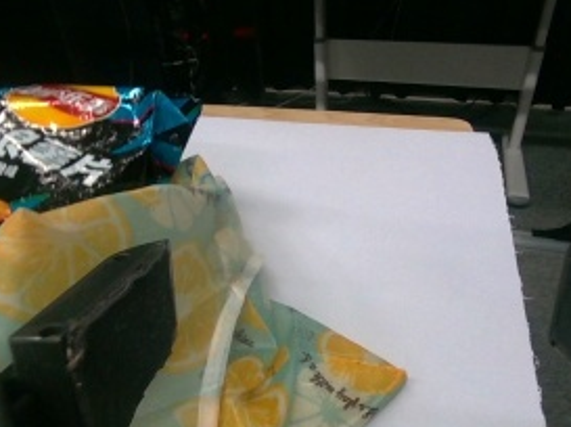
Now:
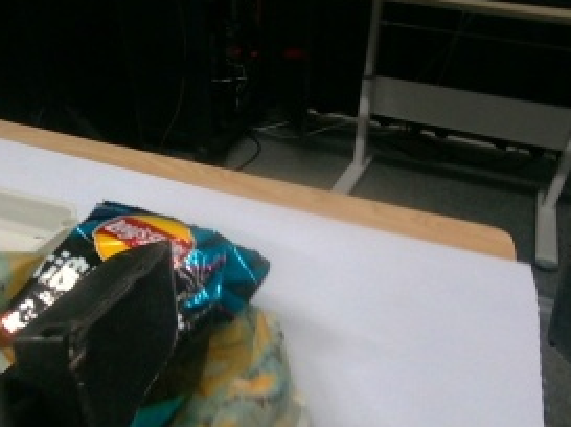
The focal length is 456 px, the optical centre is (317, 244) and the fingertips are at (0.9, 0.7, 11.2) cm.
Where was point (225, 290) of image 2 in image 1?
[158, 139]
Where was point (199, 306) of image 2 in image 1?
[129, 152]
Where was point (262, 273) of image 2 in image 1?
[195, 114]
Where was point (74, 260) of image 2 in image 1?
out of view
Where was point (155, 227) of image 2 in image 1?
[76, 88]
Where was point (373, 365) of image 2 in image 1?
[334, 225]
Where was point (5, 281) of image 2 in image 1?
out of view
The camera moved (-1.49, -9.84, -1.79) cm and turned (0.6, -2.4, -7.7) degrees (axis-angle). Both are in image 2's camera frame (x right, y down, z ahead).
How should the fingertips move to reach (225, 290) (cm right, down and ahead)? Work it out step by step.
Same point in image 1: (158, 139)
Lens distortion: small
Without the rotation = (158, 139) rotated by (-0.6, 2.4, 7.7) degrees = (194, 127)
Disparity in y = 127 − 290 = -163 px
Pixels from centre = 127 − 244 = -117 px
Depth = (focal length × move down − pixels from centre × move ahead) ÷ disparity = (456 × (-9.84) − (-117) × (-1.79)) ÷ (-163) = (-4487.04 − 209.43) ÷ (-163) = -4696.47 ÷ (-163) = 28.8 cm
Right of the camera = (x − centre x) × depth ÷ focal length = (225 − 317) × 28.8 ÷ 456 = -5.8 cm
Down from the camera = (y − centre y) × depth ÷ focal length = (290 − 244) × 28.8 ÷ 456 = 2.9 cm
Offset = (right, down, depth) − fingertips = (-5.8, 2.9, 28.8) − (0.9, 0.7, 11.2) = (-6.7, 2.2, 17.6) cm
Would closing now pinch that exact spot? no
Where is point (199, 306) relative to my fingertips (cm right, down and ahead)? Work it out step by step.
Same point in image 1: (129, 152)
Lens distortion: small
Without the rotation = (129, 152) rotated by (-0.6, 2.4, 7.7) degrees = (165, 136)
Disparity in y = 136 − 306 = -170 px
Pixels from centre = 136 − 244 = -108 px
Depth = (focal length × move down − pixels from centre × move ahead) ÷ disparity = (456 × (-9.84) − (-108) × (-1.79)) ÷ (-170) = (-4487.04 − 193.32) ÷ (-170) = -4680.36 ÷ (-170) = 27.5 cm
Right of the camera = (x − centre x) × depth ÷ focal length = (199 − 317) × 27.5 ÷ 456 = -7.1 cm
Down from the camera = (y − centre y) × depth ÷ focal length = (306 − 244) × 27.5 ÷ 456 = 3.7 cm
Offset = (right, down, depth) − fingertips = (-7.1, 3.7, 27.5) − (0.9, 0.7, 11.2) = (-8.0, 3.0, 16.3) cm
Would closing now pinch that exact spot? no
